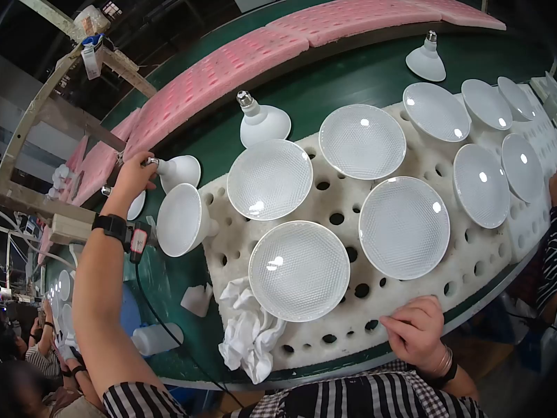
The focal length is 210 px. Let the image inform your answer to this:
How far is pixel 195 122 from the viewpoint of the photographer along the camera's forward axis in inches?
20.74

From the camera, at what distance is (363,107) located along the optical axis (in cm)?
25.8

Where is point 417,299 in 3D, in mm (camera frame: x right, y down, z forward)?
(204, 130, 241)

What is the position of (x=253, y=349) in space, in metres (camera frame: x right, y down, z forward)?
(-0.034, 0.208, 0.266)

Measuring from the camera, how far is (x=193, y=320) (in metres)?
0.387

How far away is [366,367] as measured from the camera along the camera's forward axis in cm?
27.5

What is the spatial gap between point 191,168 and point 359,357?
0.525 m

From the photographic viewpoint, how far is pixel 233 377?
33.0 cm

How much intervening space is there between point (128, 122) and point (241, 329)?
0.772 meters

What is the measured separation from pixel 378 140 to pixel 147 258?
1.821 feet

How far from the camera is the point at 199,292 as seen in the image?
1.265 ft

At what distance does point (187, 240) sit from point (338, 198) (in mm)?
238

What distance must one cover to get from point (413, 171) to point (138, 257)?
1.540 ft

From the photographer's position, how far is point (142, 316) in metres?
0.422

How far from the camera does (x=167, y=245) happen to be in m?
0.303

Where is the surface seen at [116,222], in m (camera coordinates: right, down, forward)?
(-0.243, 0.021, 0.253)

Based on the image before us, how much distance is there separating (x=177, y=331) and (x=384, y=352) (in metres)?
0.422

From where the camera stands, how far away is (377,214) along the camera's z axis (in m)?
0.221
